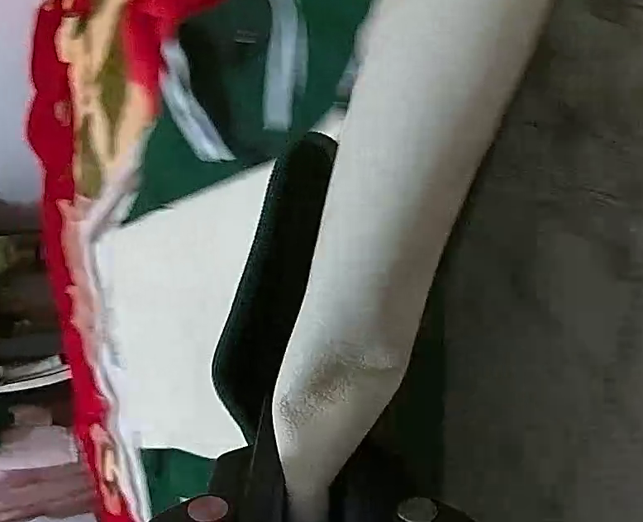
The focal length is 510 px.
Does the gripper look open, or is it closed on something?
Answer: Closed on pale fabric
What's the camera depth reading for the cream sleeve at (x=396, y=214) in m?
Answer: The cream sleeve at (x=396, y=214) sits 0.079 meters from the camera.
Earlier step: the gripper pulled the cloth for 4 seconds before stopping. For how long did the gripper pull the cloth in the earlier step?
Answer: It pulled the cloth for 4 seconds.
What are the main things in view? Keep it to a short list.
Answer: Pale fabric, dark gripper parts, red patterned cloth, grey surface
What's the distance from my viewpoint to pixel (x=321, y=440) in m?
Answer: The camera is separated from pixel (x=321, y=440) by 0.083 meters.
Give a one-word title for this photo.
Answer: Fabric
